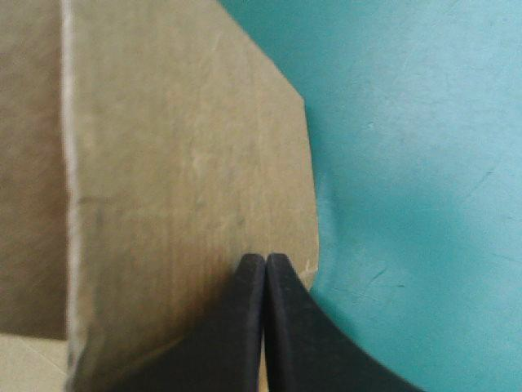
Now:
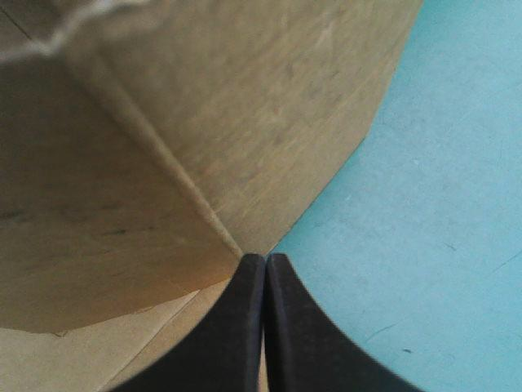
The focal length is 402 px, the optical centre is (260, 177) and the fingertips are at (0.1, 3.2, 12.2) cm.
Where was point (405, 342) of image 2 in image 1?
[399, 279]
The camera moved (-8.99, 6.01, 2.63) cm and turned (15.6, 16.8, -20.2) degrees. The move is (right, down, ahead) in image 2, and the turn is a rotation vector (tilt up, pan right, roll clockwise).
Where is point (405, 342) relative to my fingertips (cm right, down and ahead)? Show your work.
Match in image 1: (399, 279)
Lens distortion: small
Without the rotation = (399, 279) rotated by (-15.6, -16.8, 20.2) degrees = (220, 424)
Parallax in x = 220 - 405 = -185 px
Pixels from centre = 220 - 260 = -40 px
Depth = (focal length * move right - pixels from centre * move ahead) / parallax = (402 * (-8.99) - (-40) * 2.63) / (-185) = (-3613.98 - (-105.2)) / (-185) = -3508.78 / (-185) = 19.0 cm
Right of the camera = (x - centre x) * depth / focal length = (405 - 260) * 19.0 / 402 = 6.9 cm
Down from the camera = (y - centre y) * depth / focal length = (342 - 177) * 19.0 / 402 = 7.8 cm
Offset = (right, down, depth) - fingertips = (6.9, 7.8, 19.0) - (0.1, 3.2, 12.2) = (6.8, 4.6, 6.8) cm
If I closed now, would that point be between the fingertips? no
